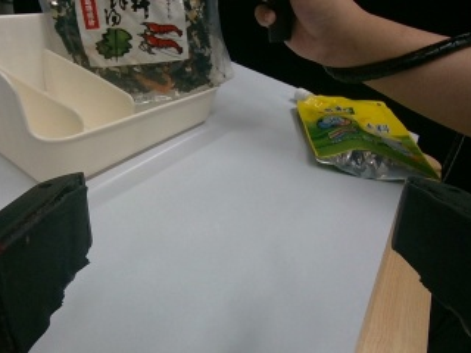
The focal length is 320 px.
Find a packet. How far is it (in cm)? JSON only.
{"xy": [147, 43], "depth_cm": 31.4}
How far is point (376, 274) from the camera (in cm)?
24.5
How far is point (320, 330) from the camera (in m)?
0.198
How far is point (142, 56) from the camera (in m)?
0.317
